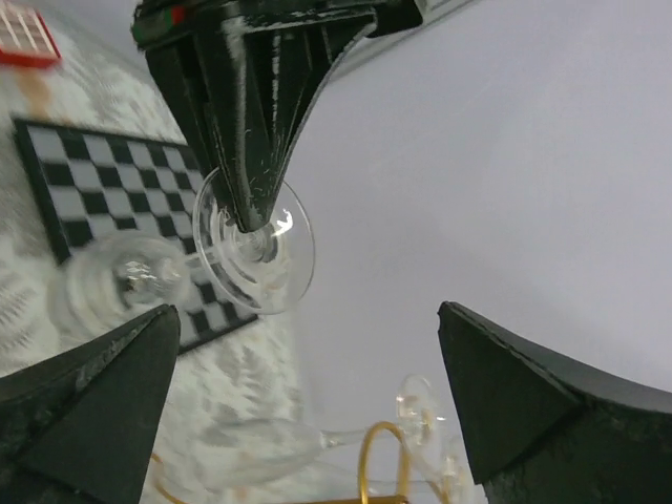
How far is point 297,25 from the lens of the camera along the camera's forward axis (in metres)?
0.181

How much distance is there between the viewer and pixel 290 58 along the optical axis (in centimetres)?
19.1

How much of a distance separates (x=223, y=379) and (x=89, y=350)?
1.919 ft

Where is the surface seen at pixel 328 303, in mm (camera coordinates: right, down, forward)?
(-16, 97, 851)

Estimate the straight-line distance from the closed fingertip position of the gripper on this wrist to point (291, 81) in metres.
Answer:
0.105

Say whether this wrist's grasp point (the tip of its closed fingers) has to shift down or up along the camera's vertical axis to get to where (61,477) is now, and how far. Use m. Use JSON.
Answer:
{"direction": "down", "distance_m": 0.020}

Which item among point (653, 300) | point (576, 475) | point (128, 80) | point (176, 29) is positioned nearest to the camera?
point (576, 475)

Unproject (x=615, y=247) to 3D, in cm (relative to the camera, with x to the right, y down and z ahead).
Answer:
(39.7, -0.7, 66.6)

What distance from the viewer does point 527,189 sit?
734 millimetres

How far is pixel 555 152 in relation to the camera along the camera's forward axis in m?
0.725

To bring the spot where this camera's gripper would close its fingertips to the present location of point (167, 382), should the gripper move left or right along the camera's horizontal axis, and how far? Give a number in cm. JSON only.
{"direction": "left", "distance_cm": 4.1}

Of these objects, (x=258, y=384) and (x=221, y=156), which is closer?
(x=221, y=156)

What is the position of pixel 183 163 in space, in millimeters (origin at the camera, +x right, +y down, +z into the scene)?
(-243, -140, 707)

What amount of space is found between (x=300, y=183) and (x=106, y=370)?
85.6cm

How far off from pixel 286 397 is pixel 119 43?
0.644 metres

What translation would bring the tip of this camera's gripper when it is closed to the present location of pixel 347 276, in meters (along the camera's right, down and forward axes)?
(0.029, 0.026, 0.697)

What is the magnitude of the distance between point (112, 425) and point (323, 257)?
0.778 m

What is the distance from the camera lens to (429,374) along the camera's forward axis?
74.4 centimetres

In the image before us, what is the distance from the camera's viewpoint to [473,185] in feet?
2.536

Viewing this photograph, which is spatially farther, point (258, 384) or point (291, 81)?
point (258, 384)

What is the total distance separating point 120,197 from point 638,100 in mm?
745

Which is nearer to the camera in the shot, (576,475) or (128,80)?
(576,475)

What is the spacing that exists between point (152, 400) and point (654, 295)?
70.5cm

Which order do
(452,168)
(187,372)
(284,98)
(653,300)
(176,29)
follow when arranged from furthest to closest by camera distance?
(452,168)
(653,300)
(187,372)
(284,98)
(176,29)

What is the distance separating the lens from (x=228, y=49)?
6.24 inches

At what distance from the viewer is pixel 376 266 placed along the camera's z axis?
0.823 m

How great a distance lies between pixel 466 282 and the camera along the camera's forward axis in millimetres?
748
